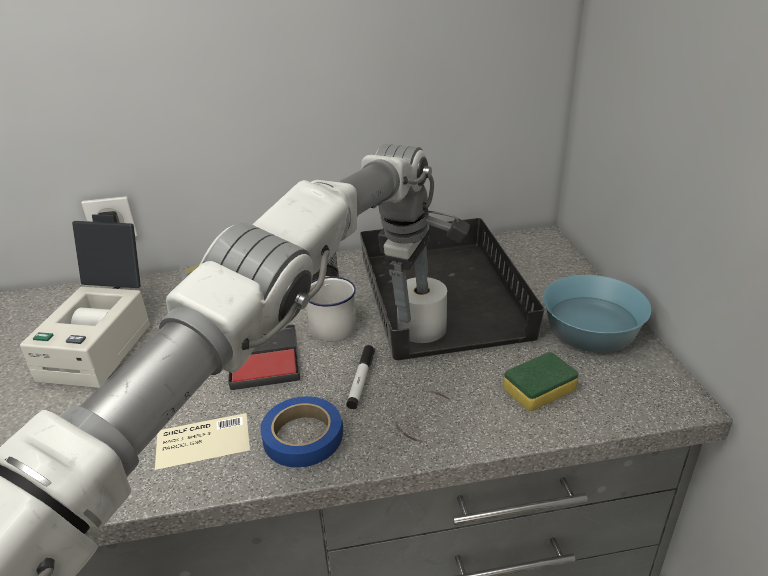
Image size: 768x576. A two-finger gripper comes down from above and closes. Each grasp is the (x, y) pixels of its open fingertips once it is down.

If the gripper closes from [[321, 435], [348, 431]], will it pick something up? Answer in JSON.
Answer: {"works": true}

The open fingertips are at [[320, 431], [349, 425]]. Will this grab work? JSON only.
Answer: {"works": true}

